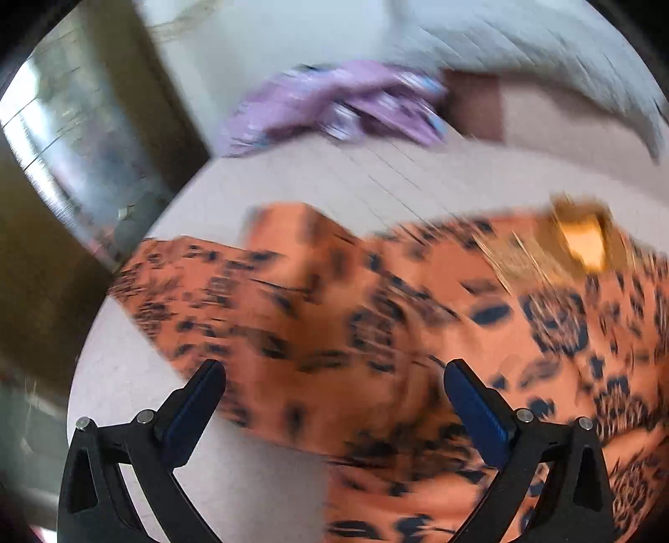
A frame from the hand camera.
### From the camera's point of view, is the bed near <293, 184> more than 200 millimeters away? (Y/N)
Y.

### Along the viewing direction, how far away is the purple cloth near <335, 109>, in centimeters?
The depth is 33.2 centimeters.

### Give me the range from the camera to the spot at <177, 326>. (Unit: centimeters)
Around 22.1 centimeters.

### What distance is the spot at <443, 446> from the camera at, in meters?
It's roughly 0.121 meters from the lens.

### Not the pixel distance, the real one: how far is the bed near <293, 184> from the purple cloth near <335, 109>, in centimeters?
They're about 14.9 centimeters apart.

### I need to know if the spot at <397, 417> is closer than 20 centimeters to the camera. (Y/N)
Y.

